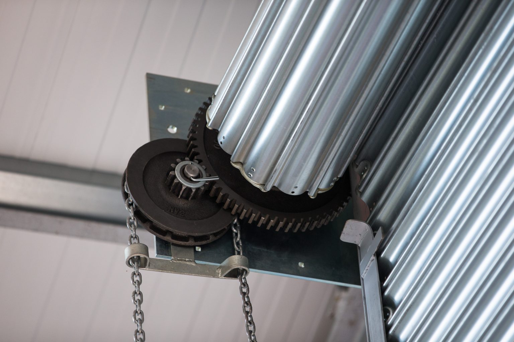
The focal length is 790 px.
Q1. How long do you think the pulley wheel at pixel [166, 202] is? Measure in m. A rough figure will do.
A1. Approximately 0.2 meters.

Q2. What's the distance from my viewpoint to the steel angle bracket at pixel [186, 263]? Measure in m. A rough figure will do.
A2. Approximately 1.6 meters.

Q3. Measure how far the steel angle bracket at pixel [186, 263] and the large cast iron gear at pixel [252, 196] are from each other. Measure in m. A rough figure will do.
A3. Approximately 0.2 meters.

